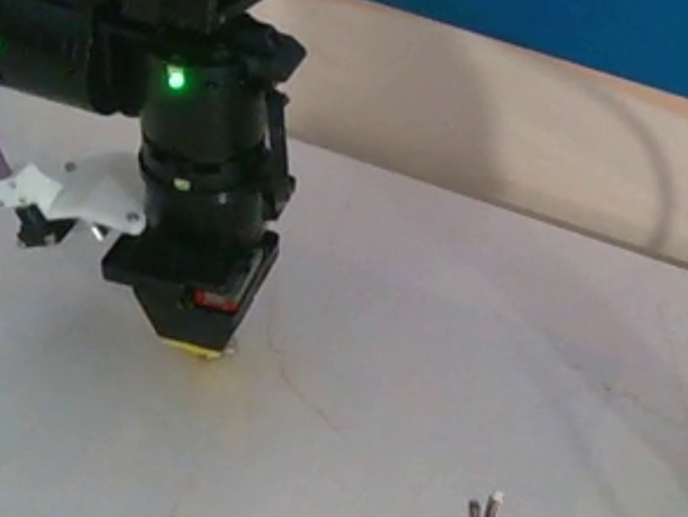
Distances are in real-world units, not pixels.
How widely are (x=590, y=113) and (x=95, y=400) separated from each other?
436 millimetres

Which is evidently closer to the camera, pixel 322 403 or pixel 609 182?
pixel 322 403

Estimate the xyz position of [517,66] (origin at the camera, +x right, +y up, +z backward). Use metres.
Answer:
(0.140, 0.154, -0.735)

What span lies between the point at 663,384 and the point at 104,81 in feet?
1.258

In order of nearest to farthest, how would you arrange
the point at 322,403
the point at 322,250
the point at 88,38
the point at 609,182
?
the point at 88,38
the point at 322,403
the point at 322,250
the point at 609,182

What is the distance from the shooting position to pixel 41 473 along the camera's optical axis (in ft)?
1.518

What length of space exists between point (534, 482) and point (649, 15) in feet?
1.236

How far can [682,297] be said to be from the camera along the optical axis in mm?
676

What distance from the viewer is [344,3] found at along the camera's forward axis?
0.777m

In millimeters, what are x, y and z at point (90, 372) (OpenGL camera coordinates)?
(-137, -63, -528)

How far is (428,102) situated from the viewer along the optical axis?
0.782 m

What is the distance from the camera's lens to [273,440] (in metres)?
0.498

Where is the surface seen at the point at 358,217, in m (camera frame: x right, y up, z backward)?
(0.013, 0.031, -0.717)

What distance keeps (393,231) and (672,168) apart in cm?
23.0

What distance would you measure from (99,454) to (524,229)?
0.390 meters

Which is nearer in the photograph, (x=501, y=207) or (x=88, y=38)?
(x=88, y=38)

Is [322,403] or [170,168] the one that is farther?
[322,403]

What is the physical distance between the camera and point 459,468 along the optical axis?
495mm

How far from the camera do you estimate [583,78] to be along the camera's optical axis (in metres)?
0.715

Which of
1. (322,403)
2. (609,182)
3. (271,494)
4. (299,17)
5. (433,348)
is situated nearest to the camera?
(271,494)

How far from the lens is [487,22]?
2.401 feet

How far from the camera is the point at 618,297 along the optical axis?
26.17 inches

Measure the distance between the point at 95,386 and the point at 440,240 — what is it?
0.288m
